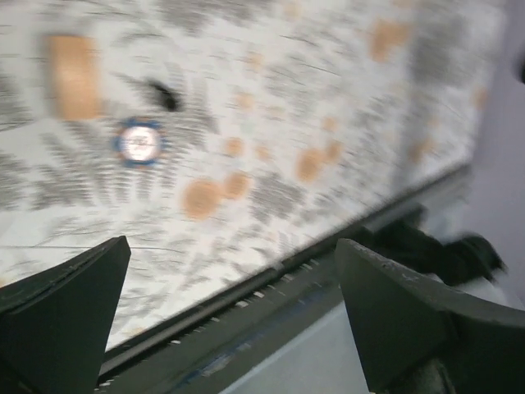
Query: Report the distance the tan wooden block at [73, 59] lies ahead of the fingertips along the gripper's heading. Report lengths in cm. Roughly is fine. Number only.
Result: 12
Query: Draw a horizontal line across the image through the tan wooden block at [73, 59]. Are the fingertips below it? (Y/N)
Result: Y
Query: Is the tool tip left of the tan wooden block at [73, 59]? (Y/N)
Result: N
